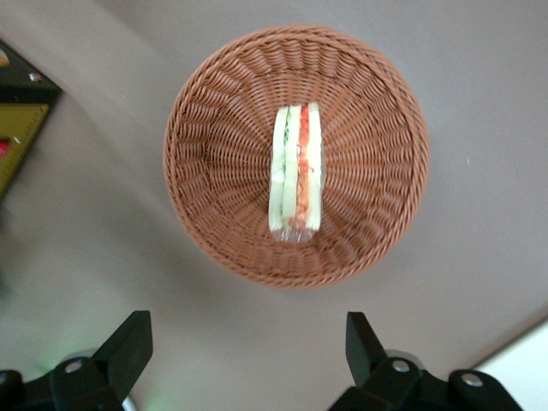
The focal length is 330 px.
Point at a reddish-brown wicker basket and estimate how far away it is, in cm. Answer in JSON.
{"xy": [217, 145], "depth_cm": 41.2}
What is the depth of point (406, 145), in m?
0.356
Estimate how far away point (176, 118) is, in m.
0.362
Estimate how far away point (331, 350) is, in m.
0.497
